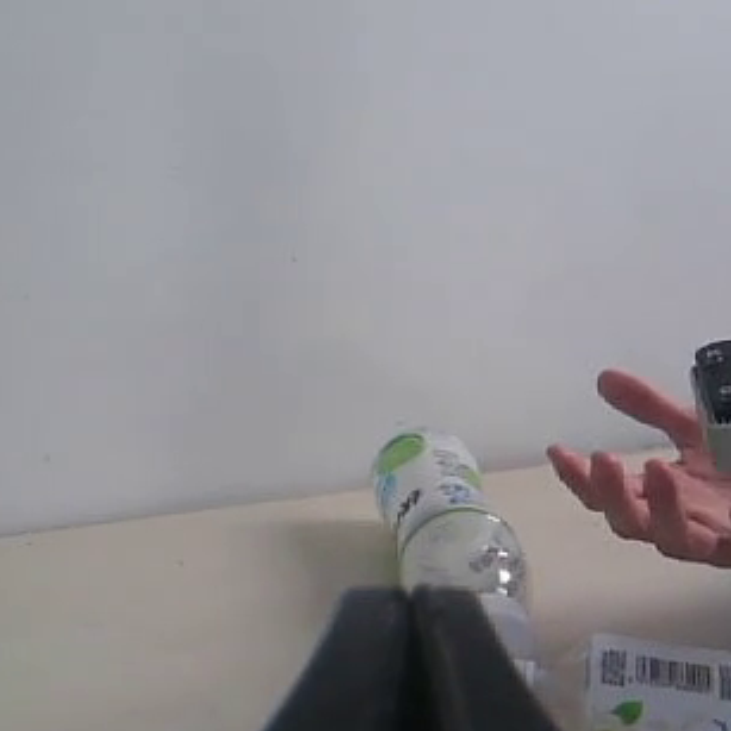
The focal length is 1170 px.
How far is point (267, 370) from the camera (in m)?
0.754
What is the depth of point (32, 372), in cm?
68.9
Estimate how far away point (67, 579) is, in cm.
65.6
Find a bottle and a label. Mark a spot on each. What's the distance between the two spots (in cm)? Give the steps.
Bottle: pixel (455, 544), depth ≈ 60.2 cm
Label: pixel (425, 467), depth ≈ 69.2 cm
Gap in the image plane ≈ 3.4 cm
Depth gap = 69.2 - 60.2 = 9.0 cm
Straight-line distance = sqrt(gap in the image plane^2 + depth gap^2) = sqrt(3.4^2 + 9.0^2) = 9.6 cm
